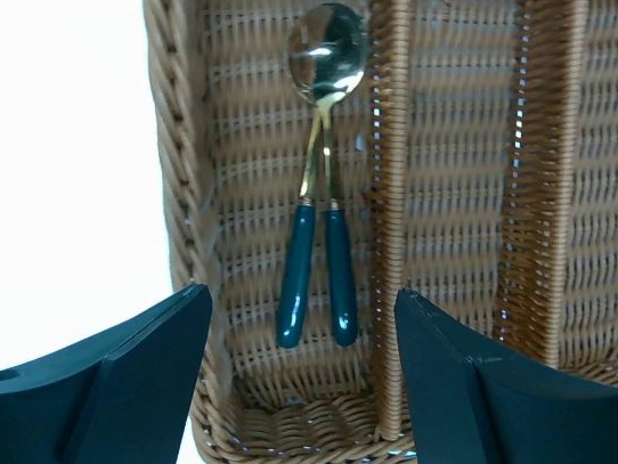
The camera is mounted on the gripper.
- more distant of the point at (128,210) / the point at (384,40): point at (128,210)
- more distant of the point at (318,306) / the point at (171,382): point at (318,306)
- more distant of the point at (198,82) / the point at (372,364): point at (372,364)
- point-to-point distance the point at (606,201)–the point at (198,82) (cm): 25.3
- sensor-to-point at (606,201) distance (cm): 27.8
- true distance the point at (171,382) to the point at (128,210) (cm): 15.6
